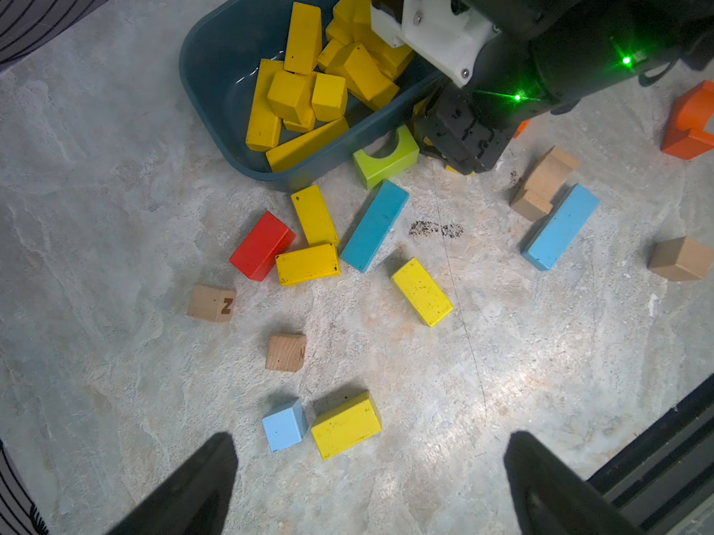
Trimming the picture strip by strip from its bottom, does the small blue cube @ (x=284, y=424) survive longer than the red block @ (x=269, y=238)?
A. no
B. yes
A

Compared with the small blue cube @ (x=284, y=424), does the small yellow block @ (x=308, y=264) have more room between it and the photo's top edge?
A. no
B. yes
A

